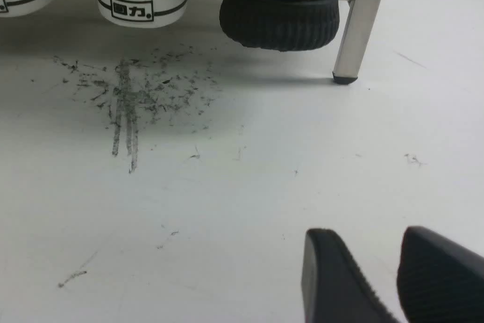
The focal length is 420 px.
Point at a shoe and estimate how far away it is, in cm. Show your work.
Location: (136, 6)
Opposite edges: (98, 7), (185, 7)
Apparent span = 185 - 98 = 87 px
Real span ≈ 6.3 cm
Depth = focal length * real span / apparent span = 420 * 6.3 / 87 = 30.4 cm
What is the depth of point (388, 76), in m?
0.389
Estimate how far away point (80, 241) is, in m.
0.252
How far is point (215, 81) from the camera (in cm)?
38.0
